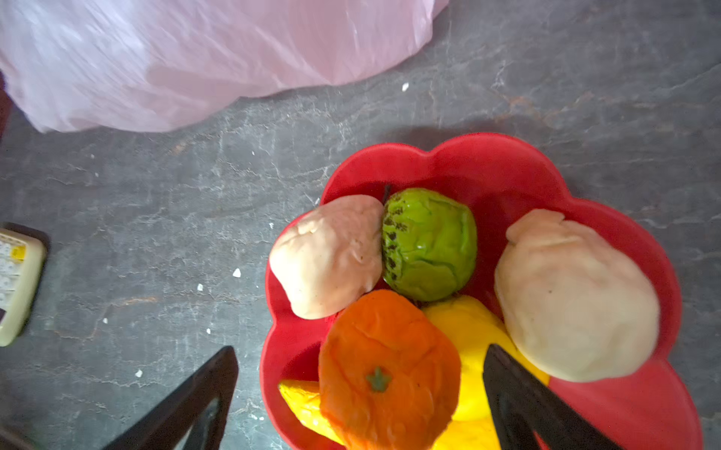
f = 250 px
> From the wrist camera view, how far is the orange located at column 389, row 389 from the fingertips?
2.4 centimeters
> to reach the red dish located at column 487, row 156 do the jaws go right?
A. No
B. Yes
B.
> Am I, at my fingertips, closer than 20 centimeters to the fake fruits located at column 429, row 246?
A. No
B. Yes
B.
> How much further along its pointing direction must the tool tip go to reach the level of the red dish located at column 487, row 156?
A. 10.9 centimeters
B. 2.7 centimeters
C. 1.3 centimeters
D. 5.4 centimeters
A.
